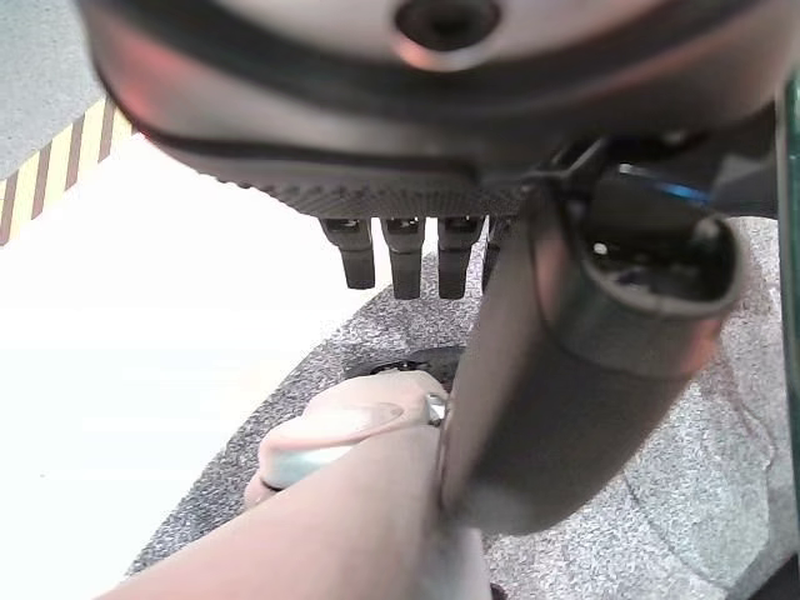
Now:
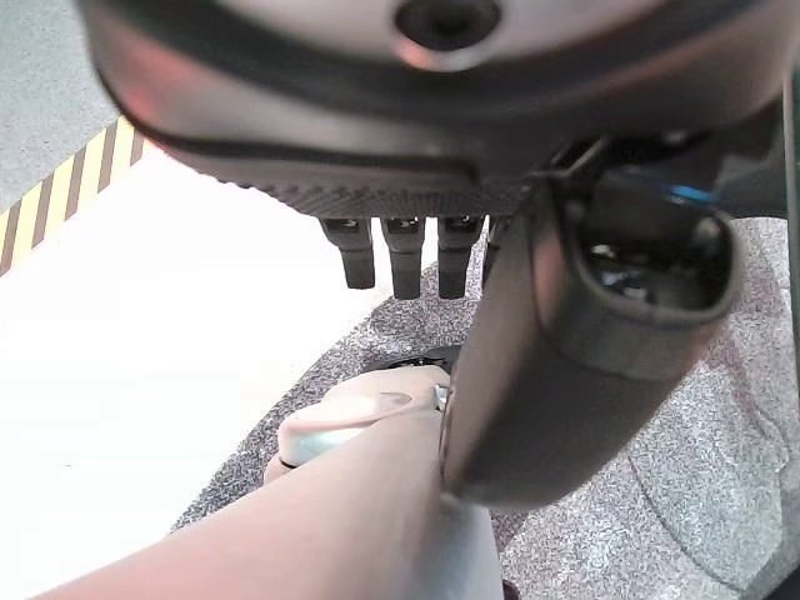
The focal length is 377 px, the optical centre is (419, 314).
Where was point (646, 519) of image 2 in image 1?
[634, 519]
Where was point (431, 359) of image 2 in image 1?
[417, 363]
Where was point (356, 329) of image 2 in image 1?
[339, 331]
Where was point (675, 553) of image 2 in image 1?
[663, 552]
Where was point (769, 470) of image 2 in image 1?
[756, 468]
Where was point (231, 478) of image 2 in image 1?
[211, 486]
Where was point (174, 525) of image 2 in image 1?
[153, 535]
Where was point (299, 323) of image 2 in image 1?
[279, 325]
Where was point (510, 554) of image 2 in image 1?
[498, 557]
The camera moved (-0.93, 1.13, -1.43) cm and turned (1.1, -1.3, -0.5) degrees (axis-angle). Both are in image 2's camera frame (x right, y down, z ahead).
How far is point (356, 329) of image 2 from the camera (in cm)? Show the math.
In image 1: (339, 331)
Lens distortion: small
Without the rotation = (339, 331) rotated by (-1.1, 1.3, 0.5) degrees = (348, 338)
Shift in y = 338 - 329 = 9 px, too small to triangulate
Depth by eye ~ 53.4 cm
